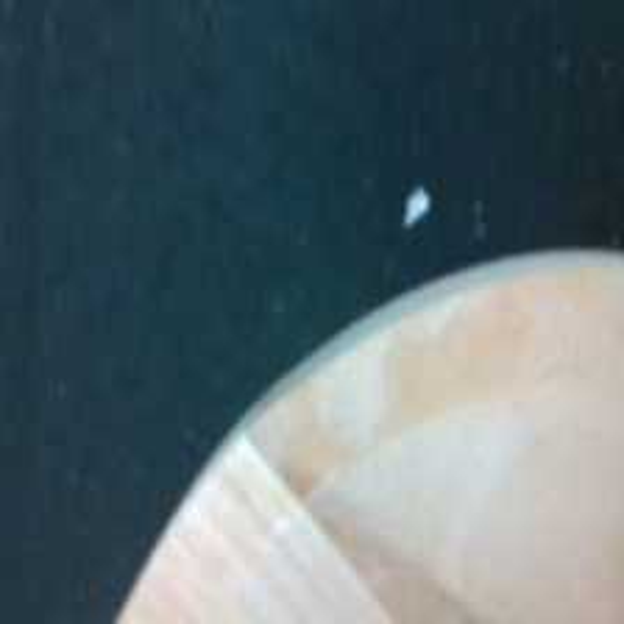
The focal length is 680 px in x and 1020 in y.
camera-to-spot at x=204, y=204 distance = 81mm
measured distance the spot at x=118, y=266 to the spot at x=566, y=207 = 52mm
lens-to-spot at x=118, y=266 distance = 82mm
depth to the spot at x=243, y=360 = 83mm
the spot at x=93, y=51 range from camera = 79mm
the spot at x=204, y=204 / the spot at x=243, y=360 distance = 13mm
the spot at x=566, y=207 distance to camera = 78mm
